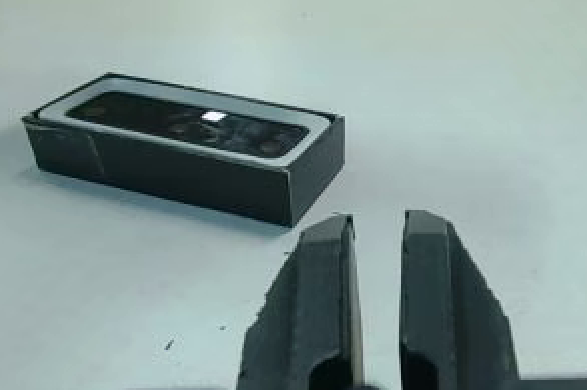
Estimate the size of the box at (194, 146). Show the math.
Actual size ≈ 11.7 cm
Edges: (27, 114), (332, 174)
Size in pixels = √((332 - 27)² + (174 - 114)²) = 311 px
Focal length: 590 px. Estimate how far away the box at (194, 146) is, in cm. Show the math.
Depth = focal length × actual size / size in pixels = 590 × 11.7 / 311 = 22.2 cm
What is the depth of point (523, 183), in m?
0.242
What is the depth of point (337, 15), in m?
0.409
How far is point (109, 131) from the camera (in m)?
0.218
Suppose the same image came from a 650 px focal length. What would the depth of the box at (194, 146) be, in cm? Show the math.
Depth = focal length × actual size / size in pixels = 650 × 11.7 / 311 = 24.5 cm
